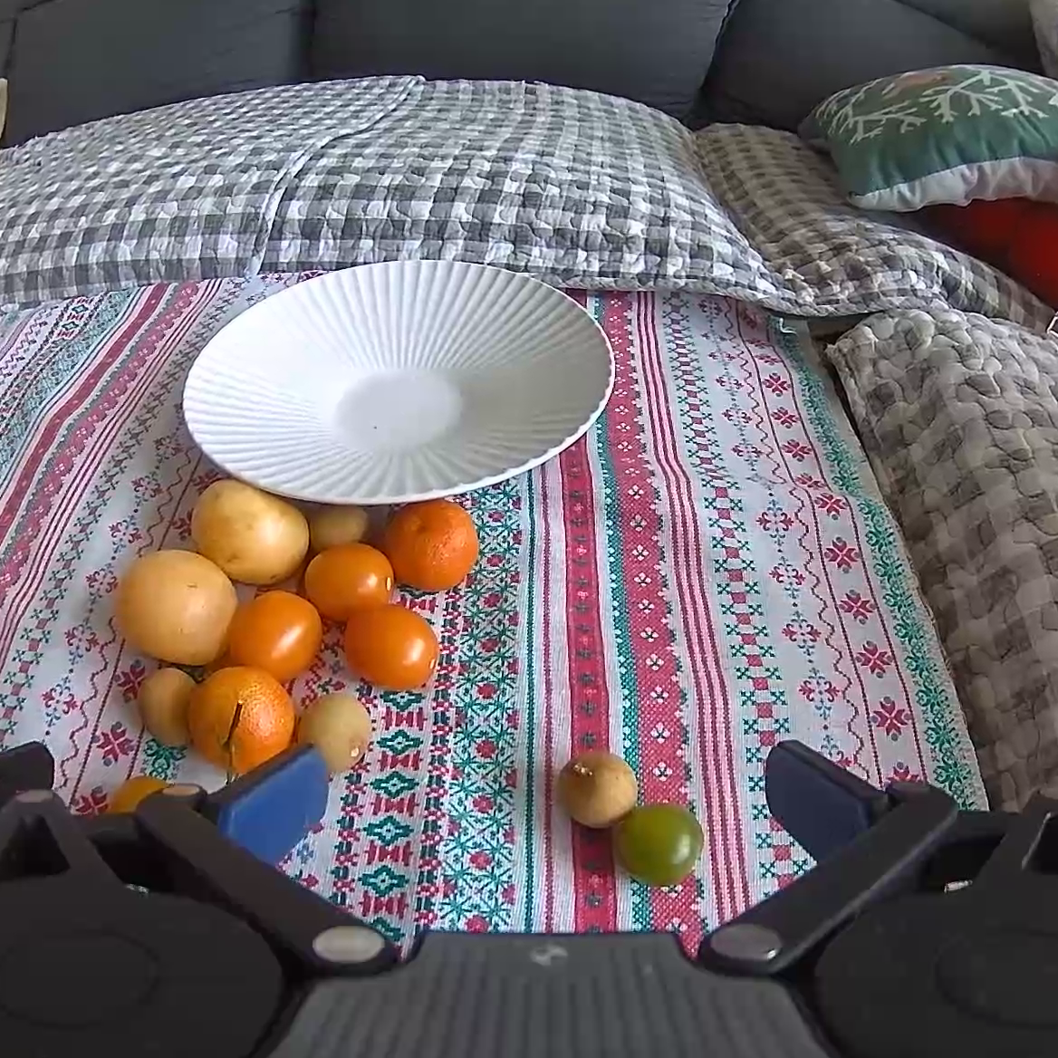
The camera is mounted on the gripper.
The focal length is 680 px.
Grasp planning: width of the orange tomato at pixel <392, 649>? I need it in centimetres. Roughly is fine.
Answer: 4 cm
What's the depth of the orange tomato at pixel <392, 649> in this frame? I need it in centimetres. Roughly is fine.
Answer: 24 cm
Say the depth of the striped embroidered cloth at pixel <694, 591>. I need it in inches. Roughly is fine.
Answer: 11 in
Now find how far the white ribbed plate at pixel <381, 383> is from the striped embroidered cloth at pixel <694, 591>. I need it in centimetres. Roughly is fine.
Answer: 20 cm
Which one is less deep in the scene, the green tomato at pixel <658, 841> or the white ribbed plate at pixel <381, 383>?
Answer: the green tomato
